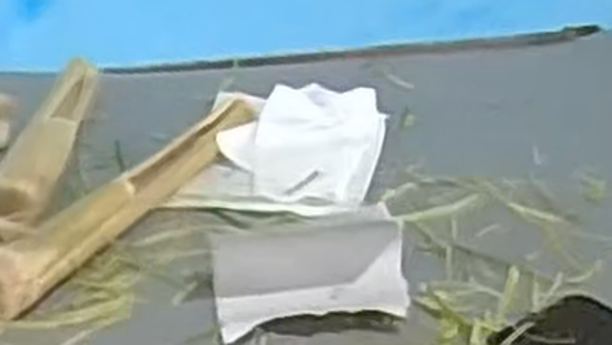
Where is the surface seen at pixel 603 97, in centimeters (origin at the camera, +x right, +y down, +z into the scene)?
(21.5, -5.4, 85.5)

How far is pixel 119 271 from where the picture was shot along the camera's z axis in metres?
0.666

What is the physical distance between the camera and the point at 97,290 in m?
0.651

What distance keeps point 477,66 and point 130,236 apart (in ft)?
1.111

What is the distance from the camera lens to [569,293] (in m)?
0.637

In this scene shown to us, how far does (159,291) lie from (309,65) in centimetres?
32.8

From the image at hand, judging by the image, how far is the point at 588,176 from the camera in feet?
2.667

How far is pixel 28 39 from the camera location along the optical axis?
149.5cm

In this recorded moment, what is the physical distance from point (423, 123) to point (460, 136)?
0.032 meters

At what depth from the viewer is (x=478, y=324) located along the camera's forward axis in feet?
2.008

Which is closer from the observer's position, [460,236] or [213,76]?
[460,236]

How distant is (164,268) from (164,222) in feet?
0.156

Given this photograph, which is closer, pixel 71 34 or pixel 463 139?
pixel 463 139

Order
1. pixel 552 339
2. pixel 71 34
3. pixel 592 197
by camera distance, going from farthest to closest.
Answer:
pixel 71 34, pixel 592 197, pixel 552 339

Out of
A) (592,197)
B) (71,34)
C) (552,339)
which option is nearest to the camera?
(552,339)

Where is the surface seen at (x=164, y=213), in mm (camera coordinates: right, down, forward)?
(-86, 25, 722)

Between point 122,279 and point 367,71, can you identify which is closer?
point 122,279

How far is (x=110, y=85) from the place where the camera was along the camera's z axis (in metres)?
0.903

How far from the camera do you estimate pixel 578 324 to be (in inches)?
23.68

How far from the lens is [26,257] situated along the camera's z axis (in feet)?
2.040

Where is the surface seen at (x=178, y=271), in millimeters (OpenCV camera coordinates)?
(-72, 56, 670)

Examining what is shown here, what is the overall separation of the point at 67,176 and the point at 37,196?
6.9 cm

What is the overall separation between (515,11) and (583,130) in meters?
0.727
